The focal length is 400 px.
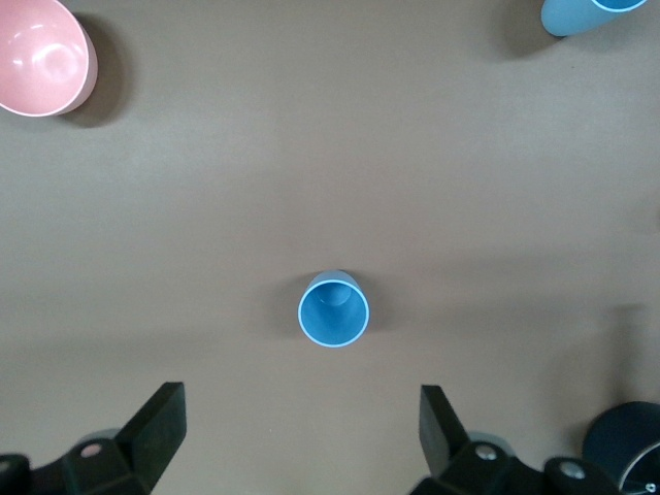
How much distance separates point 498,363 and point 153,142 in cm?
55.6

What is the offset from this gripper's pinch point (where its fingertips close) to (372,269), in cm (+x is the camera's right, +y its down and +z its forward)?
(6.5, -3.2, 37.5)

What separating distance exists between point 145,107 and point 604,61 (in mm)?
580

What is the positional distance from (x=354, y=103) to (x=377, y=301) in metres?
0.261

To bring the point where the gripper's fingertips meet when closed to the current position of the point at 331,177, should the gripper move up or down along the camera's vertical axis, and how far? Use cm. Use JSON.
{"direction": "up", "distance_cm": 15.2}

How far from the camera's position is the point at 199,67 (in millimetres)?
497

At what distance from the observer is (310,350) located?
55.9 cm

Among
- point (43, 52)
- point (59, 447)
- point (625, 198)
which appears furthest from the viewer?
point (59, 447)

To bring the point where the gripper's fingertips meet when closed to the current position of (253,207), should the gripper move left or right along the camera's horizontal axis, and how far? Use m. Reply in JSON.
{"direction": "left", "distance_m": 0.094}

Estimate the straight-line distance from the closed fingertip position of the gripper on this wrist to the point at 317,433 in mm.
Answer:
467

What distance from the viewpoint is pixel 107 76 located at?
499mm

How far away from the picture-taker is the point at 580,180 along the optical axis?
51.7 cm

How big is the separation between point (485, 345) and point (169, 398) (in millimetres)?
506

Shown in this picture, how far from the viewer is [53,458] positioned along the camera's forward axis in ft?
1.938

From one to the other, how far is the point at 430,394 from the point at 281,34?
48.3 centimetres

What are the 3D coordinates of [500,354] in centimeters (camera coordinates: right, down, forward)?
(23.6, 14.8, 55.8)

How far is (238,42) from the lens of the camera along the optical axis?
49.2cm

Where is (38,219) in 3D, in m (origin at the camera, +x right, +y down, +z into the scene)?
(-0.394, -0.040, 0.530)

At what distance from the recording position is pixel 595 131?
50.7 cm

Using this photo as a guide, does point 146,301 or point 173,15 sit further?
point 146,301

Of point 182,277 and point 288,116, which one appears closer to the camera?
point 288,116

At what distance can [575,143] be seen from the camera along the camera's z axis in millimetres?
509

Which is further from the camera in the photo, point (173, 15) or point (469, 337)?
point (469, 337)

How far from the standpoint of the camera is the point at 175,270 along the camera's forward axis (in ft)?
1.774

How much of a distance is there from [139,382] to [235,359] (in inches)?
5.70

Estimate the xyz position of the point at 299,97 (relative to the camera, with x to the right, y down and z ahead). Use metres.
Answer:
(-0.042, -0.191, 0.502)

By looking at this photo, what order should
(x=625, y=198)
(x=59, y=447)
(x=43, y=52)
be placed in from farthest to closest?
(x=59, y=447) → (x=625, y=198) → (x=43, y=52)
